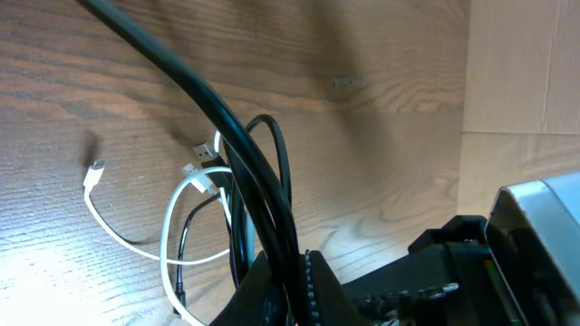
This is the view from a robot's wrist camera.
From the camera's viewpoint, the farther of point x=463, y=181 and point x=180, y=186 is point x=463, y=181.
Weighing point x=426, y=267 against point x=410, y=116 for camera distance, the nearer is point x=426, y=267.
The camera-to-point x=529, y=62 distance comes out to 26 inches.
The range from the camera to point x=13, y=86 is 8 inches.
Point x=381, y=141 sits 20 inches from the camera.
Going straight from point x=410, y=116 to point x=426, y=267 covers 20 inches.
